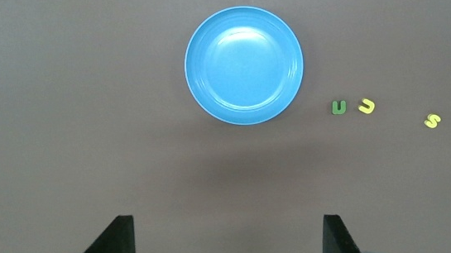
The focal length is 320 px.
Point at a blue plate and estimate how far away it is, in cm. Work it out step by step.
Location: (244, 55)
Edge pixels: (184, 65), (302, 65)
Apparent size = 302 − 184 = 118 px
Physical size ≈ 19.6 cm
Depth = focal length × physical size / apparent size = 320 × 19.6 / 118 = 53.2 cm
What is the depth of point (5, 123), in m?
0.58
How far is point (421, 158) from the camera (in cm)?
58.1
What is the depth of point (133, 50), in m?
0.55
